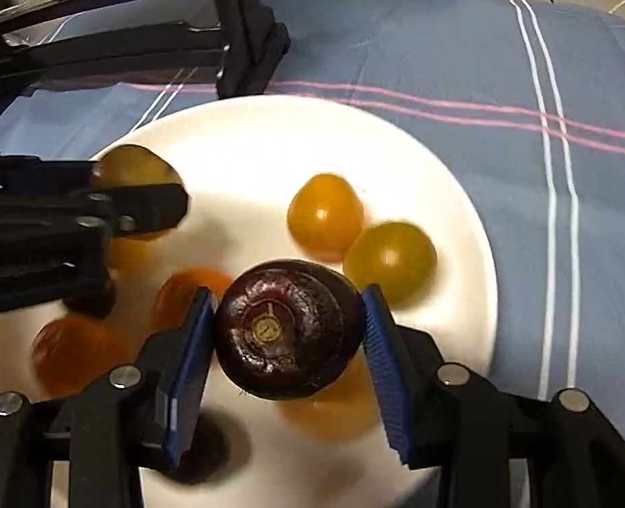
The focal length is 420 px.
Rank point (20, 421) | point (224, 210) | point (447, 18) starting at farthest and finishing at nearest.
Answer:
1. point (447, 18)
2. point (224, 210)
3. point (20, 421)

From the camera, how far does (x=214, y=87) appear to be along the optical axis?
0.33 metres

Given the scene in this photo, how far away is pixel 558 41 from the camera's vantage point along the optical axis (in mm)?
270

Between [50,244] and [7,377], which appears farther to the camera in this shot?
[7,377]

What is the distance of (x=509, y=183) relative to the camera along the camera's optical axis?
20.9cm

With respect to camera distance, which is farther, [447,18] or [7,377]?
[447,18]

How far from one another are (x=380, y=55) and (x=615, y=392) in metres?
0.28

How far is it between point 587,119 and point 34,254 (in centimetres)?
29.5

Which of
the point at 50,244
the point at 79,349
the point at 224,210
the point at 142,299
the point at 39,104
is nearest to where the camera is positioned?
the point at 50,244

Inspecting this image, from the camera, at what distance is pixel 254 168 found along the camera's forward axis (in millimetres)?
246

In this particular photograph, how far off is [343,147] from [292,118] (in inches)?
1.52

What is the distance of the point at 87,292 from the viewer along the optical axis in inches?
3.69

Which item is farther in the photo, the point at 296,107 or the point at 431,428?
the point at 296,107

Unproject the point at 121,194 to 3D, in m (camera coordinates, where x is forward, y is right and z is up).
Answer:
(0.132, -0.066, 0.019)

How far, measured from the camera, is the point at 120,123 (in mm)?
315

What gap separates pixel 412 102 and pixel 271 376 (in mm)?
217

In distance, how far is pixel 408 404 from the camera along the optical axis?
75 millimetres

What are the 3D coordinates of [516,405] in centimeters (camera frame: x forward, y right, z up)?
(7.7, 4.3, -3.3)

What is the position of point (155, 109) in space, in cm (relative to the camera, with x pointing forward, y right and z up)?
(32.0, -13.3, 12.0)

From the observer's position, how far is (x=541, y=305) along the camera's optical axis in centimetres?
17.2

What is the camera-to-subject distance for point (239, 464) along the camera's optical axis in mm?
158

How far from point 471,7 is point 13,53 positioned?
0.49 m
